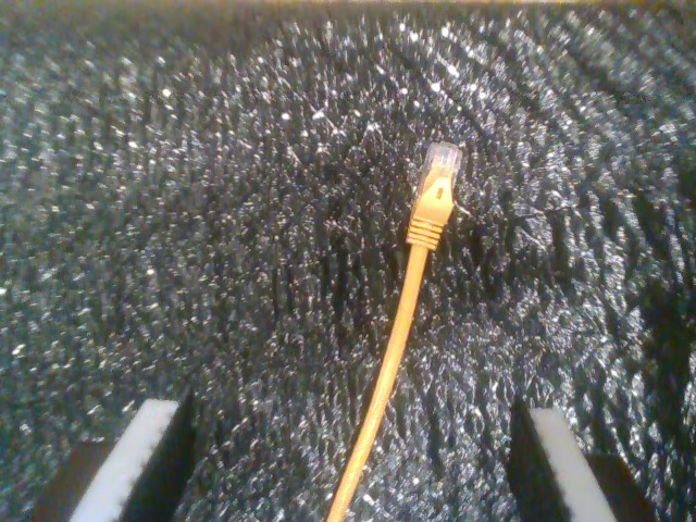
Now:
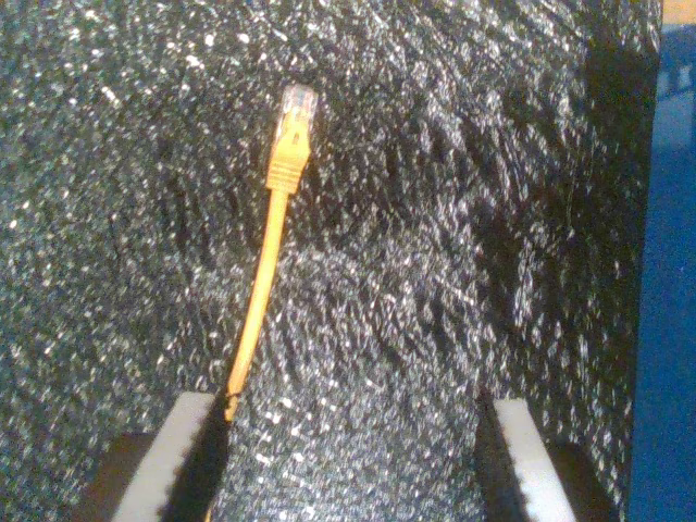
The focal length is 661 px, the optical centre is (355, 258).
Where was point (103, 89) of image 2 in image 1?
[286, 148]
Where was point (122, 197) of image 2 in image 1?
[290, 251]
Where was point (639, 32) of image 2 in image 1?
out of view
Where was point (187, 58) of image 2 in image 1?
[366, 123]
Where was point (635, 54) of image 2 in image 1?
out of view
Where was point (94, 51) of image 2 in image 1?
[281, 113]
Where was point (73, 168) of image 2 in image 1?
[248, 220]
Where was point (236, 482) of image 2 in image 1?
out of view
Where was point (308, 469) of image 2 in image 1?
out of view
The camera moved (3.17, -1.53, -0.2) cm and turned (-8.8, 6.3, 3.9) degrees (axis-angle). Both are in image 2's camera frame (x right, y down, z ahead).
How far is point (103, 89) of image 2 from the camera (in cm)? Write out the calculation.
Same point in image 1: (286, 148)
Lens distortion: small
Without the rotation = (286, 148) rotated by (8.8, -6.3, -3.9) degrees = (196, 45)
Parallax in x = 196 − 103 = 93 px
Pixels from centre = 196 − 355 = -159 px
Depth = (focal length × move right − pixels from centre × move ahead) ÷ parallax = (661 × 3.17 − (-159) × (-0.2)) ÷ 93 = (2095.37 − 31.8) ÷ 93 = 2063.57 ÷ 93 = 22.2 cm
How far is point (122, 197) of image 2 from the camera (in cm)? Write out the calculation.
Same point in image 1: (290, 251)
Lens distortion: small
Without the rotation = (290, 251) rotated by (8.8, -6.3, -3.9) degrees = (210, 155)
Parallax in x = 210 − 122 = 88 px
Pixels from centre = 210 − 355 = -145 px
Depth = (focal length × move right − pixels from centre × move ahead) ÷ parallax = (661 × 3.17 − (-145) × (-0.2)) ÷ 88 = (2095.37 − 29) ÷ 88 = 2066.37 ÷ 88 = 23.5 cm
